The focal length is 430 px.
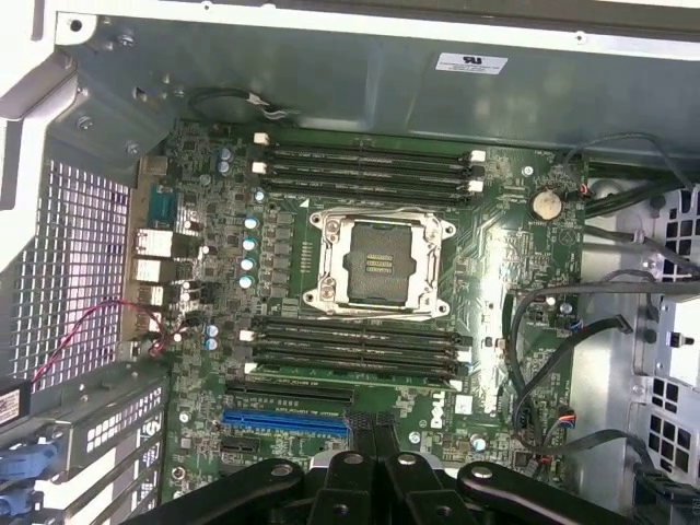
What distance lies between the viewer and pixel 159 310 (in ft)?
0.968

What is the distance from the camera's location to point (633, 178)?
32.2 cm

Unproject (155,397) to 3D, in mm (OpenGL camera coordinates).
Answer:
(-130, -88, -289)

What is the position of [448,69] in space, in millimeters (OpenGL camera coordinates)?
(47, 94, -203)

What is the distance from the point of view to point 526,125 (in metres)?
0.266

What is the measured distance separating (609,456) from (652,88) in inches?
10.08

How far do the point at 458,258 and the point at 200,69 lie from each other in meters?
0.200

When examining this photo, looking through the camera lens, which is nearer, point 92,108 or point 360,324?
point 92,108

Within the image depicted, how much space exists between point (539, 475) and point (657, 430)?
91 millimetres

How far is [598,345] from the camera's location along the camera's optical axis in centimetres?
31.5

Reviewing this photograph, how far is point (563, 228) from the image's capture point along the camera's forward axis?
11.98 inches

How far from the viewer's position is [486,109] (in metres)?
0.249

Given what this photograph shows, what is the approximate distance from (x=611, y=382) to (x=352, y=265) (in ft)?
0.693

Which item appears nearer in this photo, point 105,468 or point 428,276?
point 105,468

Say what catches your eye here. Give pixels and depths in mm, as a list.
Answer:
- socket (380, 264): 303 mm

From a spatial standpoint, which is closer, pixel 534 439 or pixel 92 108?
pixel 92 108

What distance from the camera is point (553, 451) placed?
292mm

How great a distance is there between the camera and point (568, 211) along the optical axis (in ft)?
0.998
